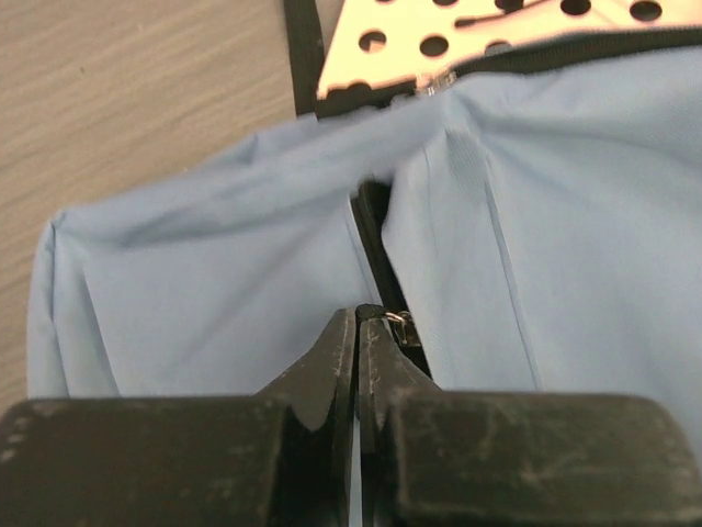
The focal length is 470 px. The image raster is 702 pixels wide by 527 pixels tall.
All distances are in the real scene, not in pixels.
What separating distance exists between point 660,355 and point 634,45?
128 millimetres

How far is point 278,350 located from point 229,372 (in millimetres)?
24

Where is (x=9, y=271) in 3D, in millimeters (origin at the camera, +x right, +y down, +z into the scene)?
(-227, 6, 318)

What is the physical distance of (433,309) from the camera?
182 mm

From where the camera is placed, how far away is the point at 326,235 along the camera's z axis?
0.641 feet

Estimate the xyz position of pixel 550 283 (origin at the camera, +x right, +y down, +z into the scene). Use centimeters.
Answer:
(8.3, 0.9, 19.6)

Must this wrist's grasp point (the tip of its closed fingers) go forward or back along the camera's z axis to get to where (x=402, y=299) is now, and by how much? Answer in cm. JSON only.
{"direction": "forward", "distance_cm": 3.4}

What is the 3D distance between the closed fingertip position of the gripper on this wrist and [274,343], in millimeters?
61

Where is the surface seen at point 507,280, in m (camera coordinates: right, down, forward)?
(0.065, 0.007, 0.194)

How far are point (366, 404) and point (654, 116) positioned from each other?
7.49 inches

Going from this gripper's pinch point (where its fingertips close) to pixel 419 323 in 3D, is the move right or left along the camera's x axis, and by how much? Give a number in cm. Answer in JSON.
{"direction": "right", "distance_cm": 2.5}

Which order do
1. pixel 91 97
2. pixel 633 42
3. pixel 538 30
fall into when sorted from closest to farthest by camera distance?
pixel 633 42
pixel 538 30
pixel 91 97

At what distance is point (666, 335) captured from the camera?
19.0 cm

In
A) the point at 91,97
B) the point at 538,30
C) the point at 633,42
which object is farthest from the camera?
the point at 91,97

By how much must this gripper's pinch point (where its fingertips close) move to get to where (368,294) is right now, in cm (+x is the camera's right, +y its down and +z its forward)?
(0.6, -0.6, 4.0)

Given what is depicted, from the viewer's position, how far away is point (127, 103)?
34.3 centimetres

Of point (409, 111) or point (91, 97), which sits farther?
point (91, 97)

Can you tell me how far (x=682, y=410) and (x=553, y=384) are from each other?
0.056 metres

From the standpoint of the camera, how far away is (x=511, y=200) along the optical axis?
0.197 m

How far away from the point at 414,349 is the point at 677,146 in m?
0.147

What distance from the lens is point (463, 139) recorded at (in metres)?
0.192

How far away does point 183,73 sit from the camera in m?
0.349

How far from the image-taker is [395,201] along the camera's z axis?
18.5 centimetres

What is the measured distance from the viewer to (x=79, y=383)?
219 mm

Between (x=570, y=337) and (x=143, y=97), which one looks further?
(x=143, y=97)

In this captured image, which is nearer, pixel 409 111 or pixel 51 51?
pixel 409 111

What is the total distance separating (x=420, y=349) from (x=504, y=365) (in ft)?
0.125
